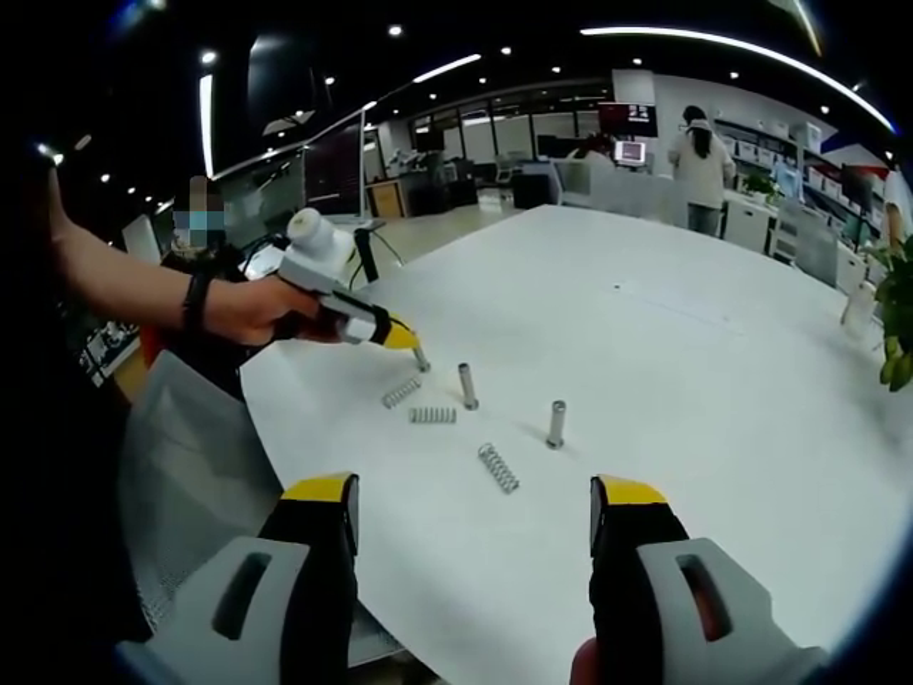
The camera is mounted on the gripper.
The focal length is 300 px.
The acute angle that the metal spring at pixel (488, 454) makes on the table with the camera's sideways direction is 63°.
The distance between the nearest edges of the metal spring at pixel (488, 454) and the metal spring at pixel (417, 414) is 2.1 inches.
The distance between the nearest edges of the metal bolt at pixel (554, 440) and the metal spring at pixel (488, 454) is 1.9 inches.
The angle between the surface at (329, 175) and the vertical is 12°.
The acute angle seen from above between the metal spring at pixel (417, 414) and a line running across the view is 6°.
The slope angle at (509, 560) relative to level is 0°.
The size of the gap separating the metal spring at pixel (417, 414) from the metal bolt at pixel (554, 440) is 4.0 inches.
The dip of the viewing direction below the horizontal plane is 35°.
